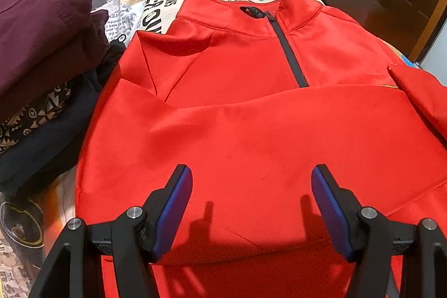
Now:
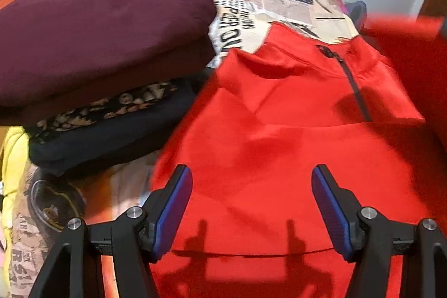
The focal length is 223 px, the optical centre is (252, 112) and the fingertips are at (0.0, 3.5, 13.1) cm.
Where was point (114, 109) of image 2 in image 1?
[28, 125]
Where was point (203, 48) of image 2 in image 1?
[88, 43]
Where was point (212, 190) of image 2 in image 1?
[120, 190]
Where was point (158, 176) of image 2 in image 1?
[79, 181]
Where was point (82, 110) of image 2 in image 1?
[6, 132]
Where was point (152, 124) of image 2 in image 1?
[69, 131]
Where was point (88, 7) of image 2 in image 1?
out of view
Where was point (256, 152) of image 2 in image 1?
[168, 142]
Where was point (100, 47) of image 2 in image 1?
out of view
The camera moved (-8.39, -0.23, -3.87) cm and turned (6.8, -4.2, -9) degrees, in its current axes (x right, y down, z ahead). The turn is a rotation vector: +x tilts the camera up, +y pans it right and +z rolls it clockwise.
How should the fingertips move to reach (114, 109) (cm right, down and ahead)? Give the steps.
In image 1: (28, 125)
Lens distortion: too large to triangulate
Estimated depth ~ 20.1 cm
Right of the camera ~ -14.5 cm
Down from the camera ~ -0.3 cm
Offset = (right, down, depth) - fingertips = (-14.5, -0.3, 20.1) - (0.0, 3.5, 13.1) = (-14.5, -3.8, 7.0) cm
Between the fingers? no
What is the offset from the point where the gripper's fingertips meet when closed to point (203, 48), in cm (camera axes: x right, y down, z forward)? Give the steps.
In image 1: (88, 43)
Lens distortion: too large to triangulate
Estimated depth ~ 22.1 cm
Right of the camera ~ -5.1 cm
Down from the camera ~ -6.6 cm
Offset = (right, down, depth) - fingertips = (-5.1, -6.6, 22.1) - (0.0, 3.5, 13.1) = (-5.1, -10.1, 9.0) cm
Between the fingers? no
